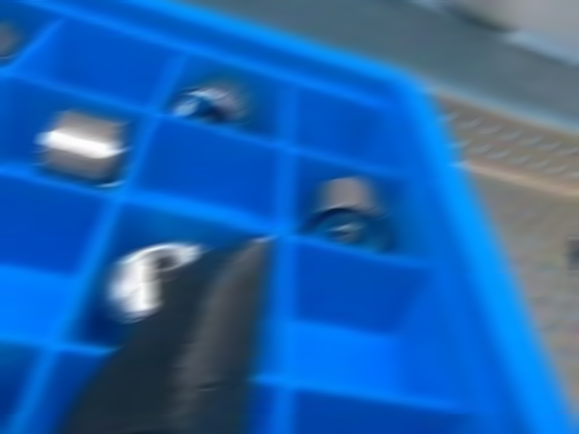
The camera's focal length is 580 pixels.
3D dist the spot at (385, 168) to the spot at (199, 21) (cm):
11
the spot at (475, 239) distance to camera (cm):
18
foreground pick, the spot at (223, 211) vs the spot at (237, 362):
spot at (237, 362)
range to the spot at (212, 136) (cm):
23
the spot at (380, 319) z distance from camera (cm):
20
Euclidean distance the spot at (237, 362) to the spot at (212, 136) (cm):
16
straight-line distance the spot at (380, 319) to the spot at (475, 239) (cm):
4
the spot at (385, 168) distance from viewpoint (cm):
25
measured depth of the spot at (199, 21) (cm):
27
